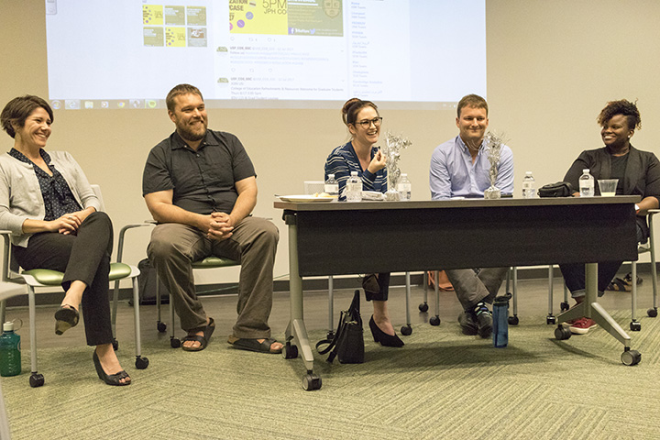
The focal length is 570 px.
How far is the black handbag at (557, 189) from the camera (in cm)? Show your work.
Edge pixels: (538, 190), (572, 189)
Actual span ≈ 14.9 cm
Apparent span = √((572 - 538)² + (190 - 189)²) = 34 px
Depth = focal length · actual span / apparent span = 570 · 14.9 / 34 = 249.8 cm
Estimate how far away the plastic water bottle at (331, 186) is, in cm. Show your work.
Edge pixels: (331, 173), (331, 196)
Actual span ≈ 9.8 cm
Apparent span = 196 - 173 = 23 px
Depth = focal length · actual span / apparent span = 570 · 9.8 / 23 = 242.9 cm
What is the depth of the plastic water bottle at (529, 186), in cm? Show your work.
Edge pixels: (529, 171), (529, 198)
Actual span ≈ 11.7 cm
Apparent span = 198 - 171 = 27 px
Depth = focal length · actual span / apparent span = 570 · 11.7 / 27 = 247.0 cm
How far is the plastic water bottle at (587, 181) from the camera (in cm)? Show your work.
Edge pixels: (586, 168), (587, 197)
Actual span ≈ 12.6 cm
Apparent span = √((587 - 586)² + (197 - 168)²) = 29 px
Depth = focal length · actual span / apparent span = 570 · 12.6 / 29 = 247.7 cm
